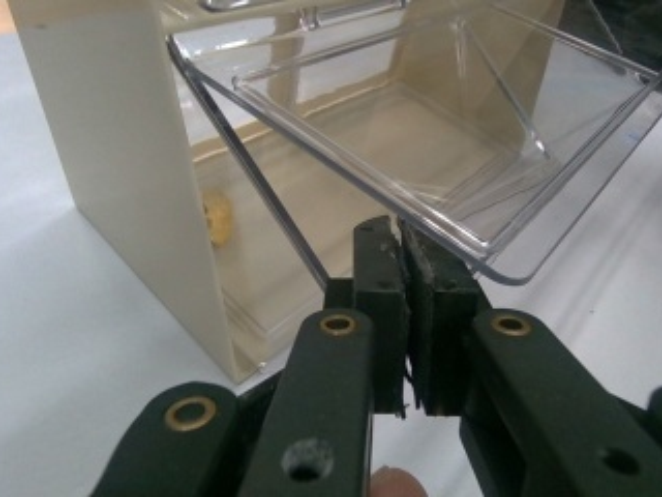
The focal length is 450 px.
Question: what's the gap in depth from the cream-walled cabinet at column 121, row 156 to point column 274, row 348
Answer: Measured from the camera, point column 274, row 348 sits behind the cream-walled cabinet at column 121, row 156 by 4 cm.

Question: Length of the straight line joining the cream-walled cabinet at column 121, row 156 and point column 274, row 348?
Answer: As the crow flies, the cream-walled cabinet at column 121, row 156 to point column 274, row 348 is 9 cm.

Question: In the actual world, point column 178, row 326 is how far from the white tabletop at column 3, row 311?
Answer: As the crow flies, point column 178, row 326 to the white tabletop at column 3, row 311 is 7 cm.

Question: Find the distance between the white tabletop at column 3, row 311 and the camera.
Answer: Looking through the camera, the white tabletop at column 3, row 311 is about 19 cm away.

